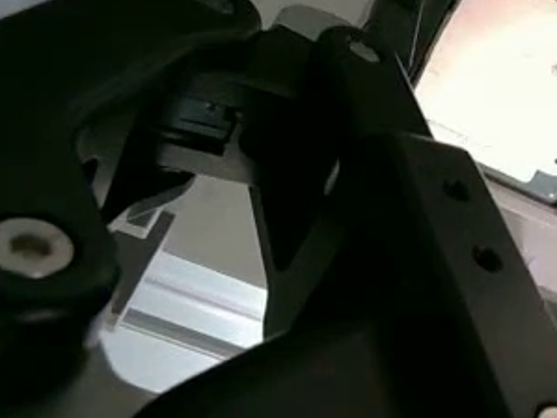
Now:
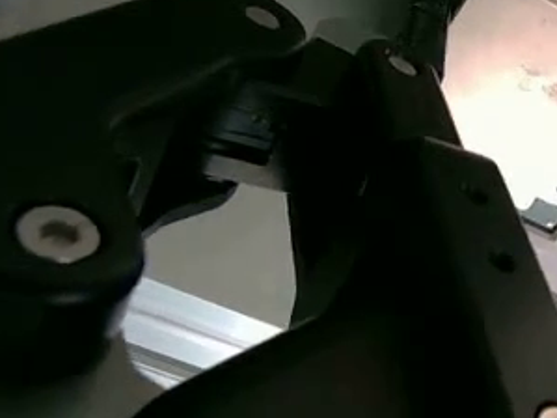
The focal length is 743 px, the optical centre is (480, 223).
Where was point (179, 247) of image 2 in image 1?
[216, 229]
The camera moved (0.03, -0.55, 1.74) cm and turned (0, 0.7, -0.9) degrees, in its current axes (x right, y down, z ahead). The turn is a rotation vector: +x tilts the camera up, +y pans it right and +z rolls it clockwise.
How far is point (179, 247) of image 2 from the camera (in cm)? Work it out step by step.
Match in image 1: (216, 229)
Lens distortion: small
With the camera's turn undone = (216, 229) rotated by (0, -0.7, 0.9) degrees = (206, 225)
Shift in x = 206 - 179 = 27 px
Pixels from centre = 206 - 480 = -274 px
Depth = (focal length * move right - pixels from centre * move ahead) / shift = (743 * 0.03 - (-274) * 1.74) / 27 = (22.29 - (-476.76)) / 27 = 499.05 / 27 = 18.5 cm
